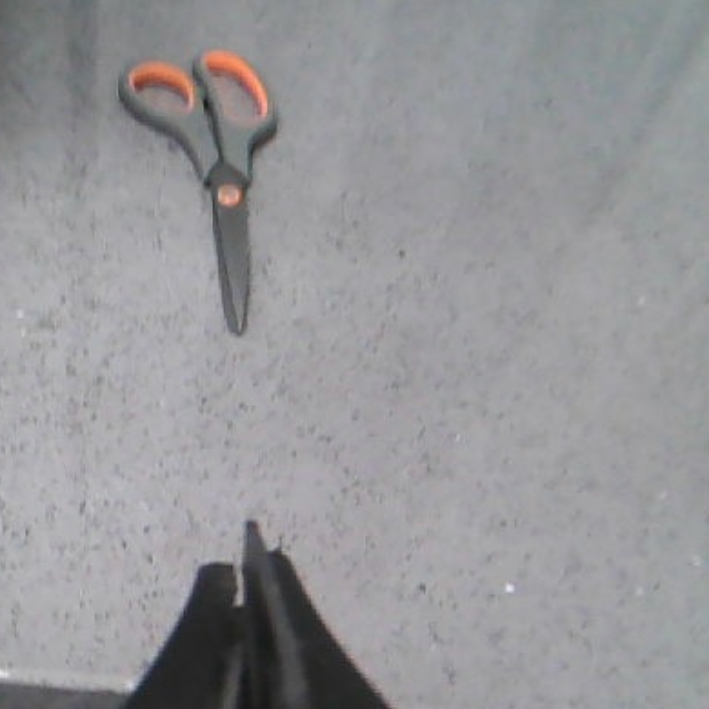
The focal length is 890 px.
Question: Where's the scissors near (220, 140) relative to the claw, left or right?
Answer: I'd say left.

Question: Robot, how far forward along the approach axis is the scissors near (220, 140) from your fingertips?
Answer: Estimated 0.353 m.

